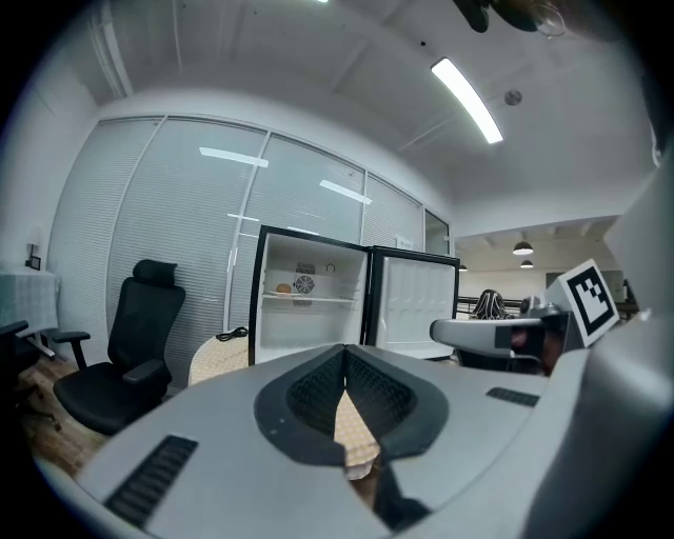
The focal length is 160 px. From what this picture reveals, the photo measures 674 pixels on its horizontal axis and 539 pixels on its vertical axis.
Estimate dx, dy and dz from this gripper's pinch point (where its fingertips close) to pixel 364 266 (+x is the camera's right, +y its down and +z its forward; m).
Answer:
(0.095, -0.062, 0.504)

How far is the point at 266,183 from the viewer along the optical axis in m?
1.16

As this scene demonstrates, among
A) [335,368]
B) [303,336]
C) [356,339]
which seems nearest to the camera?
[335,368]

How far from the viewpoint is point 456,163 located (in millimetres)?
2413

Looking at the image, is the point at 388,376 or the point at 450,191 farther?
the point at 450,191

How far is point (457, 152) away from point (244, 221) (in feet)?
11.84

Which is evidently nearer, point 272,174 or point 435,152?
point 272,174

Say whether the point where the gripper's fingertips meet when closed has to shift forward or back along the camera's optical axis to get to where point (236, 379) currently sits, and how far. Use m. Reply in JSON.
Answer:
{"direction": "back", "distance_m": 0.050}

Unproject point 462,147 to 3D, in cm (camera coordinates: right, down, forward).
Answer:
(225.6, -220.3, 201.6)

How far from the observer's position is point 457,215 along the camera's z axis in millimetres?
2621

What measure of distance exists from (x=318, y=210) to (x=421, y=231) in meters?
1.59

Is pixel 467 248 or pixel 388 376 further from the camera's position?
pixel 467 248

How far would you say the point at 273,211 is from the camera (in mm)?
1188

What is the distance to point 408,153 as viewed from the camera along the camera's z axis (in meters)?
2.08

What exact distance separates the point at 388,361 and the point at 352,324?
0.58m

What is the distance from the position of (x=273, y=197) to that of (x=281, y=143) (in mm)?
589

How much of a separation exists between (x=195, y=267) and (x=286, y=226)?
0.76 metres

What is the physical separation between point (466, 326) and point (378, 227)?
171.3 centimetres

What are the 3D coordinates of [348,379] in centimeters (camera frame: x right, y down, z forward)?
(0.7, 7.8, 9.8)

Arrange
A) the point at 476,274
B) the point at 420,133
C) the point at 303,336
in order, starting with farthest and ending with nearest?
the point at 476,274 > the point at 420,133 > the point at 303,336

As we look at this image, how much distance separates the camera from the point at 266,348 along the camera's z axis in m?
0.52

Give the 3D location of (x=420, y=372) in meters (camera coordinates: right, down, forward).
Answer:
(0.041, 0.051, 0.066)

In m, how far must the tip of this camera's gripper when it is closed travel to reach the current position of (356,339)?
0.53

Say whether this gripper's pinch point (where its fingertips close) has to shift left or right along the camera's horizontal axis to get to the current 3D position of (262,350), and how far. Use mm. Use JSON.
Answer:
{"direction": "left", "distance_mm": 279}

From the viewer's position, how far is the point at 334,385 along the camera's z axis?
0.09m

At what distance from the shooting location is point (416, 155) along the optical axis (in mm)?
2194

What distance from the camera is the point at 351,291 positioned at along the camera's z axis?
66.9 cm
